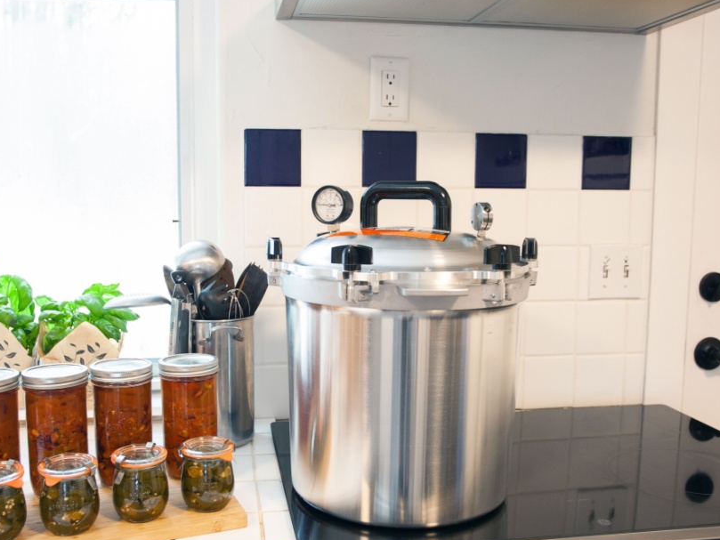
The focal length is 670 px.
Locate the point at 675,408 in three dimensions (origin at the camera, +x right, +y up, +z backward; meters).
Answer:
(0.64, -0.28, -1.39)

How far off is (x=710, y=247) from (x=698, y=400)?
31cm

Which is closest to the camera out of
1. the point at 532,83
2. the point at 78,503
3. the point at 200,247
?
the point at 78,503

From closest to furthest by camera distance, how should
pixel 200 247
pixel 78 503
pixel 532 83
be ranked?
pixel 78 503
pixel 200 247
pixel 532 83

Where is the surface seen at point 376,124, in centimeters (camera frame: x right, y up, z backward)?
(3, 27, -126)

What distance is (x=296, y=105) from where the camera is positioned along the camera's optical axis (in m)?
1.23

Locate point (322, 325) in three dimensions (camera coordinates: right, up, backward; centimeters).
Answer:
(-4, -6, -79)

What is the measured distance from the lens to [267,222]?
1225 millimetres

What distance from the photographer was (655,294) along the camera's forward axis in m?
1.37

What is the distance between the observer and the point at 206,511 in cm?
84

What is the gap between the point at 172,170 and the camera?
1363 mm

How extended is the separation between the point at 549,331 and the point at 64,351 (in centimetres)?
90

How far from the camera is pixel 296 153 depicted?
1.23 meters

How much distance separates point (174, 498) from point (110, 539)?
0.39 feet

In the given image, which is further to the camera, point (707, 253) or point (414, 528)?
point (707, 253)

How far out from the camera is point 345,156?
1.25 meters

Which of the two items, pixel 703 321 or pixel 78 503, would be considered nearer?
pixel 78 503

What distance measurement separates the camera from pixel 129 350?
1.36 meters

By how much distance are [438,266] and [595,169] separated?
731 millimetres

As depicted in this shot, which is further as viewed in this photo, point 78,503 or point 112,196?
point 112,196

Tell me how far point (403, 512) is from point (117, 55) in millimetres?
1035

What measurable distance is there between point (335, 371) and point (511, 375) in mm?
220

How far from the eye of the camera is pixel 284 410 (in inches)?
49.9
